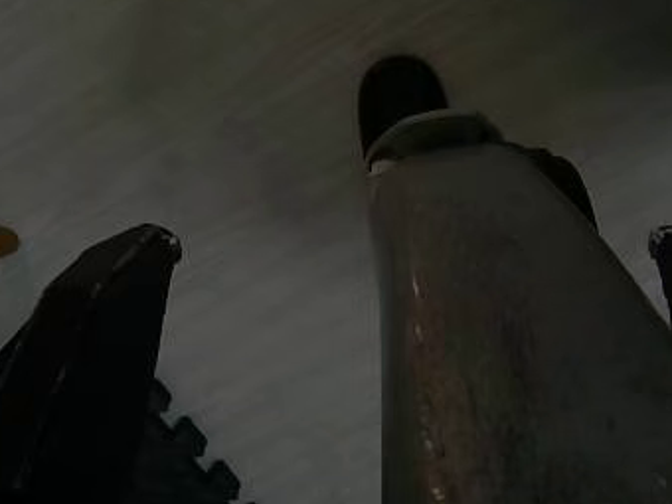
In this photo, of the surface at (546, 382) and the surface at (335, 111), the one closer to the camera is the surface at (546, 382).
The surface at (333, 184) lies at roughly 633 millimeters from the camera.
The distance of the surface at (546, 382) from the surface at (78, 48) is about 557 millimeters.
